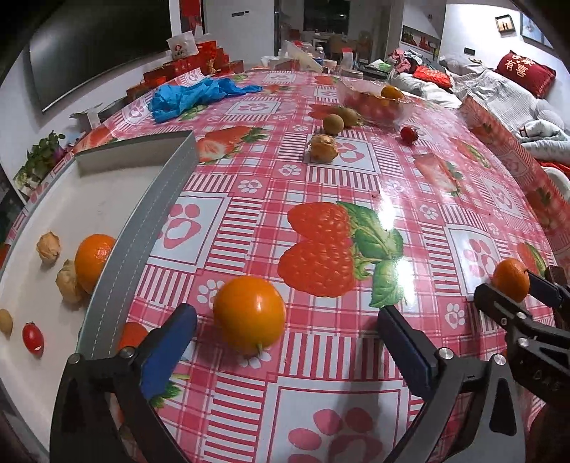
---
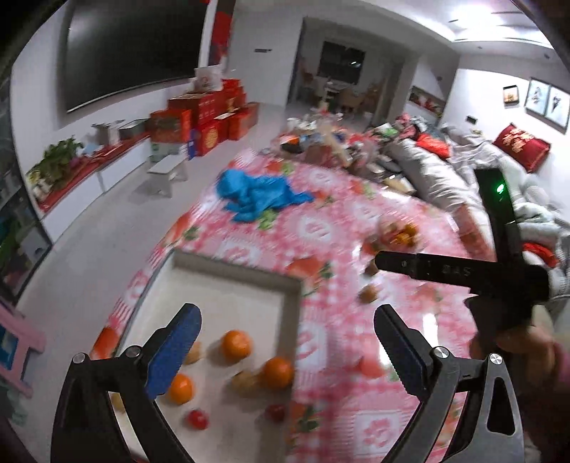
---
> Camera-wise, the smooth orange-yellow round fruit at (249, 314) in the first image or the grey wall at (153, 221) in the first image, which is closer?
The smooth orange-yellow round fruit.
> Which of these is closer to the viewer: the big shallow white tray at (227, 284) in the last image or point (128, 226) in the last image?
The big shallow white tray at (227, 284) in the last image.
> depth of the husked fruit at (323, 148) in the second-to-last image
189 millimetres.
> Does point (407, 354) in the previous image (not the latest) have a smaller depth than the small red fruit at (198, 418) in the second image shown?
Yes.
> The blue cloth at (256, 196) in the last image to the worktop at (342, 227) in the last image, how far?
201 millimetres.
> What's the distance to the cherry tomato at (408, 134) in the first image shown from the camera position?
234 millimetres.
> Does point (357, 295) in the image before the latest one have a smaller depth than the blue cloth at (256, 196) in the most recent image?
Yes.
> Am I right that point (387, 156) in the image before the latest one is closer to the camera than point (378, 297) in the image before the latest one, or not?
No.
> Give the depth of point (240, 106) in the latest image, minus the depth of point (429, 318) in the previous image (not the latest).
2290 millimetres.
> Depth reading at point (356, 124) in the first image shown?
265 millimetres.
